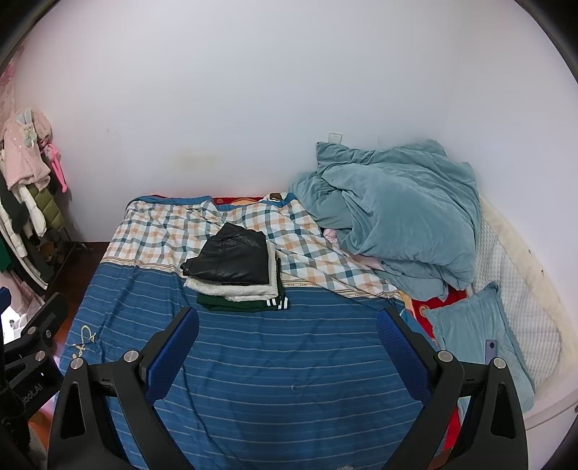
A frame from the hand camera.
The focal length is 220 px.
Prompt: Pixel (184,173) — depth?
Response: Close to 1011 mm.

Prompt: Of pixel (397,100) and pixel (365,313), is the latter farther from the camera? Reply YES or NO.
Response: NO

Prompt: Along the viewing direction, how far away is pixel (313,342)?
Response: 575 mm from the camera.

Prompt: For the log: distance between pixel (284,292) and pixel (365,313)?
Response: About 266 mm.

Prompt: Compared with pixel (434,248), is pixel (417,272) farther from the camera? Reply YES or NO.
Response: YES

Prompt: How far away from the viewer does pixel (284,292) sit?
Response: Approximately 692 mm.

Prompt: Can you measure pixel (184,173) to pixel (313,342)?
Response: That's roughly 961 mm.

